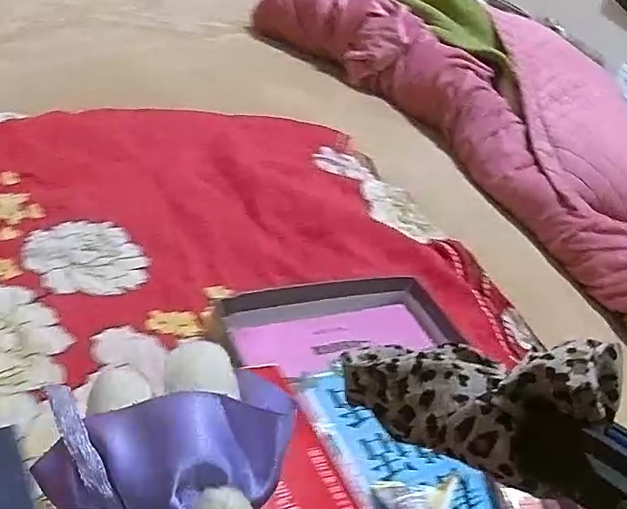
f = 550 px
The scrunchie near <480, 399> lies at a distance from the pink quilt near <558, 141> of about thirty-six inches.
From the purple satin dress near <170, 451> to the open box near <319, 302> it is fifteen inches.
Relative to the camera, the open box near <319, 302> is deeper than the scrunchie near <480, 399> by fourteen inches.
In camera coordinates, the purple satin dress near <170, 451> has a depth of four inches.
The range from the camera to the pink quilt near <558, 141> is thirty-six inches.
Point <395, 420> lies at roughly six inches from the camera.
Seen from the camera, of point <532, 26> and point <362, 143> the further one is point <532, 26>.
